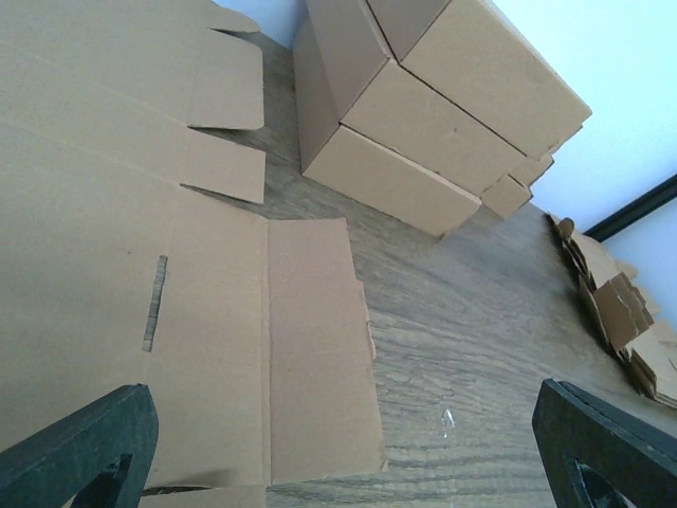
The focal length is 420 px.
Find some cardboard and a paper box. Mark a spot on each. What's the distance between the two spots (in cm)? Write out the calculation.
Cardboard: pixel (506, 196), depth ≈ 60.3 cm
Paper box: pixel (340, 158), depth ≈ 35.8 cm
Difference in the image plane ≈ 24.1 cm
Depth difference = 60.3 − 35.8 = 24.5 cm
Straight-line distance = √(difference in the image plane² + depth difference²) = √(24.1² + 24.5²) = 34.4 cm
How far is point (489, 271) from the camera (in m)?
0.490
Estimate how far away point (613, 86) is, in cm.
64.4
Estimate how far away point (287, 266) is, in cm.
27.9
